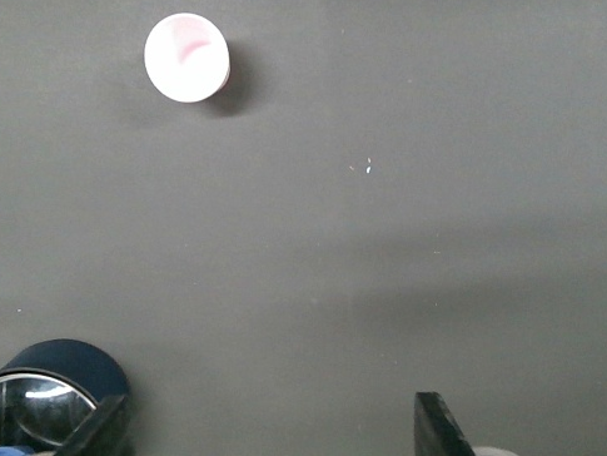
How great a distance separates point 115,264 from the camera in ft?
1.863

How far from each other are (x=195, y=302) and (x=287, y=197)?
0.552 feet

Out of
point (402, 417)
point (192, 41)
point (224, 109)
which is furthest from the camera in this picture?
point (402, 417)

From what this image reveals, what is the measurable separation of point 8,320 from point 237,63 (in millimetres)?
410

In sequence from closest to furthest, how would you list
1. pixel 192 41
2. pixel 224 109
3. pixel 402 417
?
pixel 192 41 → pixel 224 109 → pixel 402 417

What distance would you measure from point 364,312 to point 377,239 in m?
0.091

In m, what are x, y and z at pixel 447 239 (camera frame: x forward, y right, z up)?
(0.565, 0.168, -0.014)

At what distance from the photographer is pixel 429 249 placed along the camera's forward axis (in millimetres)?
568

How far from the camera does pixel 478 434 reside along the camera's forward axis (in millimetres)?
623

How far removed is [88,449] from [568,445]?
691 mm

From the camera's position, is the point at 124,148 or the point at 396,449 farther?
the point at 396,449

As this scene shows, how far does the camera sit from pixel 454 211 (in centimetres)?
55.7

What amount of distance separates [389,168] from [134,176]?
28.6cm

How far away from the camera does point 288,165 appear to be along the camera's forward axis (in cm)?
54.5

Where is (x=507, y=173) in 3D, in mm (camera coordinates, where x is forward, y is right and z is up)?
(548, 231, 62)

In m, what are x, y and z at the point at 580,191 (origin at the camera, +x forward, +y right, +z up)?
(0.553, 0.317, 0.042)

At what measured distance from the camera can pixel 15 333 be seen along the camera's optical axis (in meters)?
0.586

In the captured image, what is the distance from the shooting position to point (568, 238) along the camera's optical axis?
56.6 centimetres

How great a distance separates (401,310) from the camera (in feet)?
1.915

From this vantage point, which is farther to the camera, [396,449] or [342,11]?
[396,449]

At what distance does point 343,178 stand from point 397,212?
0.241 feet

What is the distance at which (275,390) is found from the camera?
60.6 cm

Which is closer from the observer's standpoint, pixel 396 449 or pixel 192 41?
pixel 192 41
